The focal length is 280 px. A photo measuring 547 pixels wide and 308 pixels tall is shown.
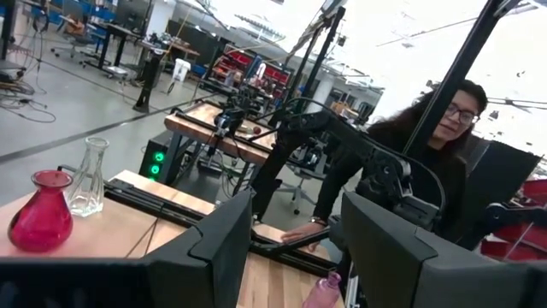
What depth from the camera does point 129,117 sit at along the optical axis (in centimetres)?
376.6

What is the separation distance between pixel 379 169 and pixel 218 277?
0.522 m

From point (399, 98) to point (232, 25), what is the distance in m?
3.122

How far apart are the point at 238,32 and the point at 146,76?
1.665m

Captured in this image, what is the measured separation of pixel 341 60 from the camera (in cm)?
474.3

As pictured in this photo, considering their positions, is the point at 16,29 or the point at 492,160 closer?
the point at 492,160

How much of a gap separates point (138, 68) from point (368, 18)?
4212 mm

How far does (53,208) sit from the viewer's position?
367mm

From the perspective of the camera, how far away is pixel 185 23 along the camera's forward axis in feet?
15.574

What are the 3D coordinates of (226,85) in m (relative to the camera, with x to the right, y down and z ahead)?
(-0.566, -0.821, 3.188)

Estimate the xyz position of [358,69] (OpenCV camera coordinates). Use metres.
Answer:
(1.430, -1.488, 4.739)

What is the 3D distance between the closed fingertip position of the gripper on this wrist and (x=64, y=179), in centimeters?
39.5

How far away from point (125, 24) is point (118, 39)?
0.406 meters

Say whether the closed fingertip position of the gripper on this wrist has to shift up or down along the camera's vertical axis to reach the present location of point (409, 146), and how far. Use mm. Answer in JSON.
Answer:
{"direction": "up", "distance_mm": 45}

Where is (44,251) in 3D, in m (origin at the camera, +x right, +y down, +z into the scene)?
(-0.310, 0.127, 0.369)

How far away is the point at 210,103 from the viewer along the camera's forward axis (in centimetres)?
266.6

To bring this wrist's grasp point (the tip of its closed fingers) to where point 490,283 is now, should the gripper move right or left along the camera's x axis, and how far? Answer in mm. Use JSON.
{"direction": "right", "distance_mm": 24}

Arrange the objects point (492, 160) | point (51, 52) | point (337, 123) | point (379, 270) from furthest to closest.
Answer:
point (51, 52), point (492, 160), point (337, 123), point (379, 270)

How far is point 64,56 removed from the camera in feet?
15.893

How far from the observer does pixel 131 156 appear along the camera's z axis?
2.780 meters

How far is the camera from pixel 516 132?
12.475ft

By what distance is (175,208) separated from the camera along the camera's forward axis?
0.833m

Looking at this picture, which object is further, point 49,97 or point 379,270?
point 49,97

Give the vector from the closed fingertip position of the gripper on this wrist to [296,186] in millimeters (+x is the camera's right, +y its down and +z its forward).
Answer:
(275, 383, 3673)

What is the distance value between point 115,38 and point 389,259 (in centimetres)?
618.3

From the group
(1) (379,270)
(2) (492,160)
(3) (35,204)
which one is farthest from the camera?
(2) (492,160)

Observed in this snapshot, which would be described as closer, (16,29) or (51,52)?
(16,29)
